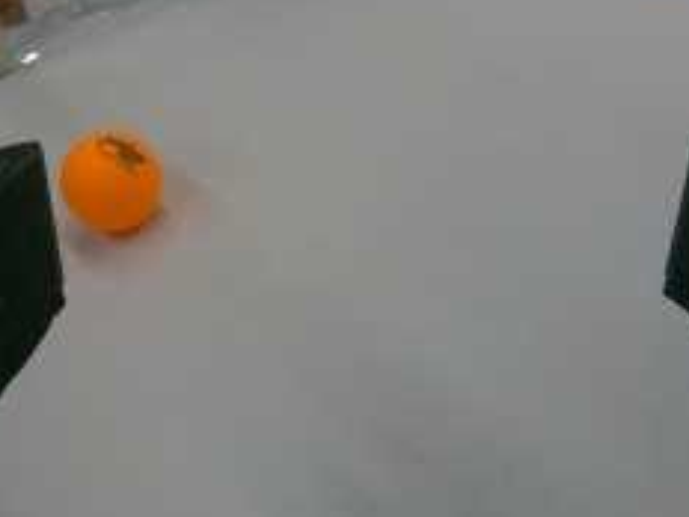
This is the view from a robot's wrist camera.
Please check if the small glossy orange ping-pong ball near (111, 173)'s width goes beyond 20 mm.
yep

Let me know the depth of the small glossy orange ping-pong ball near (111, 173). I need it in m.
~0.245 m

